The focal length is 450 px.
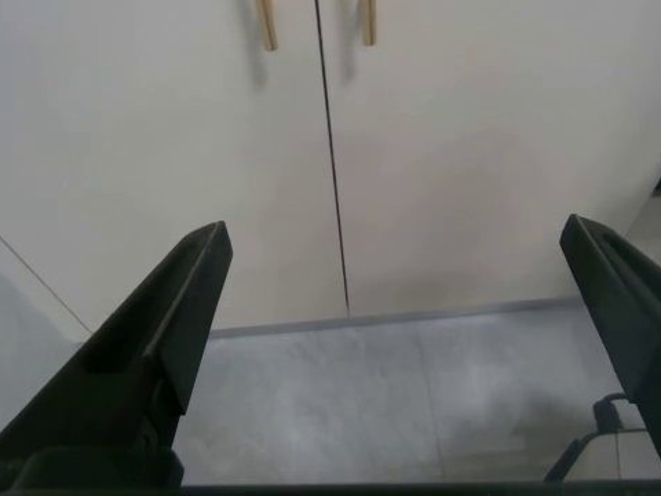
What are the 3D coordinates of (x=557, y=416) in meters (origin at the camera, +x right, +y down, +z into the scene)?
(0.354, 0.263, 0.669)

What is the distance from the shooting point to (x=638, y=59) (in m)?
0.38

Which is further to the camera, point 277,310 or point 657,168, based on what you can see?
point 277,310

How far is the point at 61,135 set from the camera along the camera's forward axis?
1.366ft

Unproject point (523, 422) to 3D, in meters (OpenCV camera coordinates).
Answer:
(0.300, 0.270, 0.669)

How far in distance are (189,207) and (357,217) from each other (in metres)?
0.18

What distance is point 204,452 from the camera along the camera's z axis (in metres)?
0.68

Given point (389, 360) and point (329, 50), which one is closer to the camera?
point (329, 50)

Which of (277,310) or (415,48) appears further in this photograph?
(277,310)

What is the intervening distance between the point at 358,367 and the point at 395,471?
0.576ft

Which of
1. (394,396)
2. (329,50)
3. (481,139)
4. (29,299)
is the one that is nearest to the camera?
(329,50)

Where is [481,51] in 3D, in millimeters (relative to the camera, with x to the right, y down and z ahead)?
(128, -167, 372)

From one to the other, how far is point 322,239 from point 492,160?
21.2 centimetres

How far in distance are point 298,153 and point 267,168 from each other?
0.04 metres

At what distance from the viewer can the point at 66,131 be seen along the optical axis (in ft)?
1.36

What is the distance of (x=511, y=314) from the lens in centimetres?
80.2

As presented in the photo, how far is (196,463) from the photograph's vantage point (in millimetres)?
672

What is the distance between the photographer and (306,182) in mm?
472

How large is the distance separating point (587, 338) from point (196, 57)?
2.459 feet

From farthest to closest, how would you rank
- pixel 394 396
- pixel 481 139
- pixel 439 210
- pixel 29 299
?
pixel 394 396
pixel 29 299
pixel 439 210
pixel 481 139

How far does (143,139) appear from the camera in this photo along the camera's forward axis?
422 millimetres

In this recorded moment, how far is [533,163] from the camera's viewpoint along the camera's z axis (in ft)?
1.54
